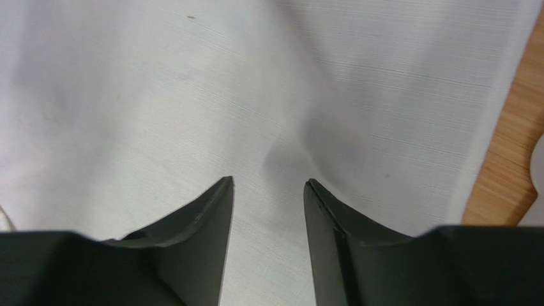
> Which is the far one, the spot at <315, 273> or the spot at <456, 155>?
the spot at <456, 155>
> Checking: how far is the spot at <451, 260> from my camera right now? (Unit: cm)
3.3 cm
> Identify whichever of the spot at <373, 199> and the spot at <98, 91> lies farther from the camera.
the spot at <98, 91>
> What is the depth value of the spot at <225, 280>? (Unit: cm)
20.3 cm
